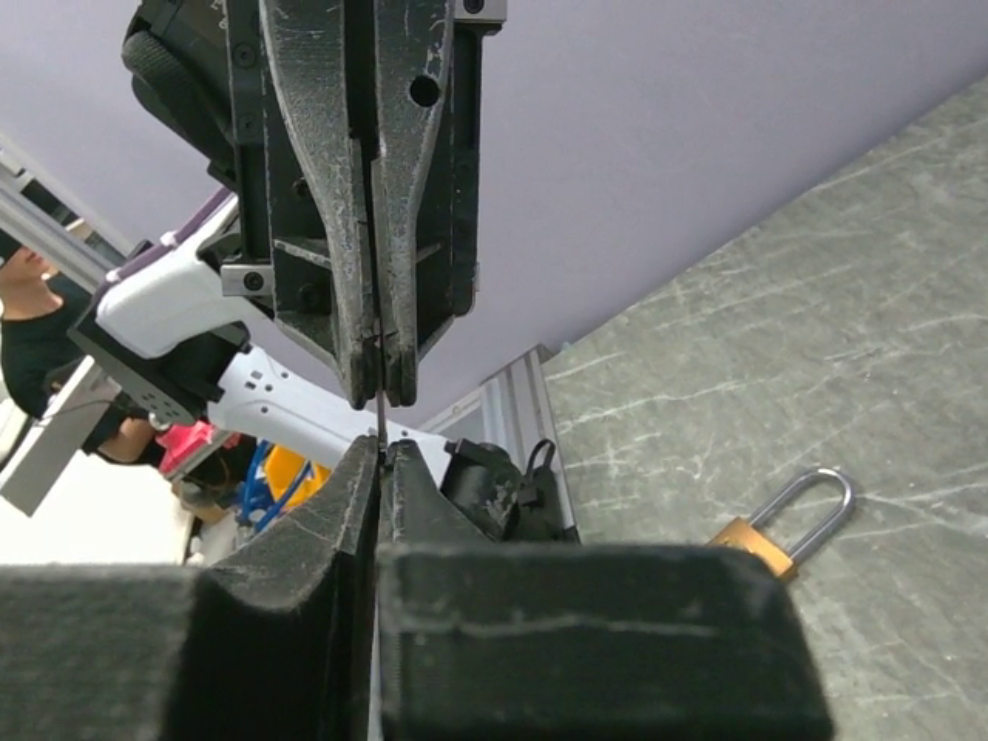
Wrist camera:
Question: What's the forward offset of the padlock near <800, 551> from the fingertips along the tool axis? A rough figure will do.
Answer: About 0.12 m along the axis.

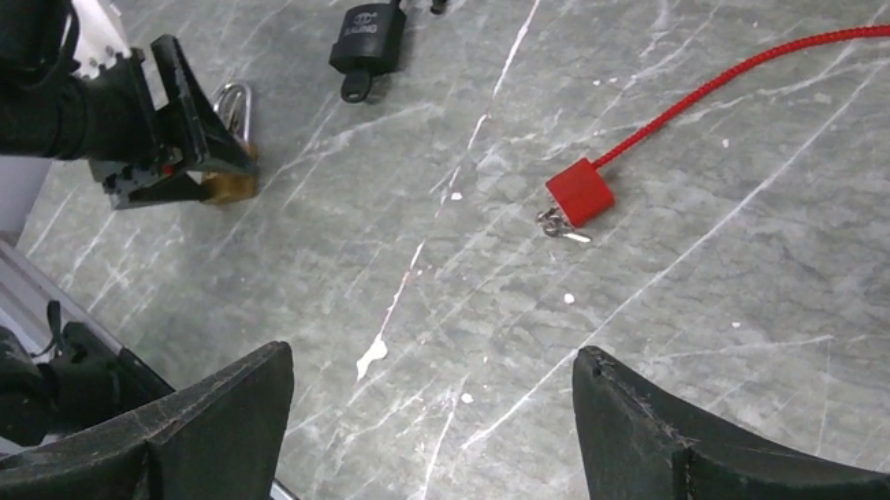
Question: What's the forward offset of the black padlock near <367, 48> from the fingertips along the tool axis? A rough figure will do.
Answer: About 0.35 m along the axis.

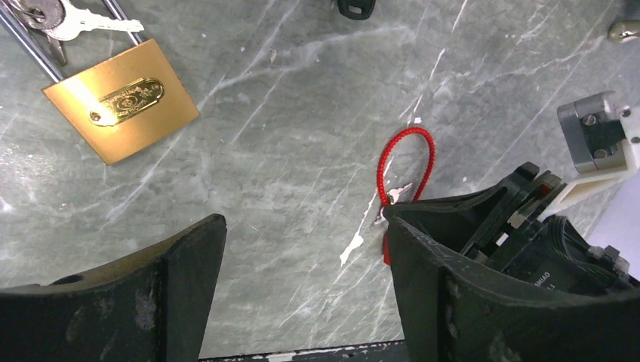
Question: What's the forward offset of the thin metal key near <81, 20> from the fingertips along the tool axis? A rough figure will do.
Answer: About 0.07 m along the axis.

